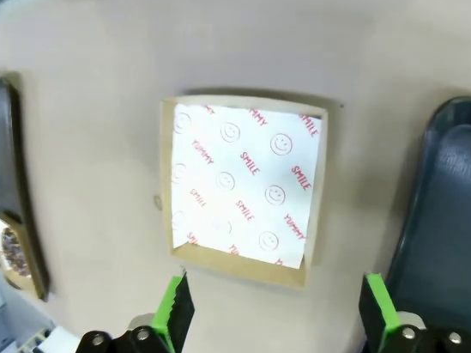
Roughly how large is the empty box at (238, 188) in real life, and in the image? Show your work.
Actual span ≈ 13.5 cm
Endpoints: (161, 181), (321, 196)
Span in pixels = √((321 − 161)² + (196 − 181)²) = 161 px
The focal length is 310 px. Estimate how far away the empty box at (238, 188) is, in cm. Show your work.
Depth = focal length × actual span ÷ span in pixels = 310 × 13.5 ÷ 161 = 26.0 cm
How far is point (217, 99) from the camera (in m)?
0.23
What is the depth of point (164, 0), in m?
0.23
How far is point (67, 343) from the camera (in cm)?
61.2
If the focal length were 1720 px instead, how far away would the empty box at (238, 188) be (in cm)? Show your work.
Depth = focal length × actual span ÷ span in pixels = 1720 × 13.5 ÷ 161 = 144.2 cm
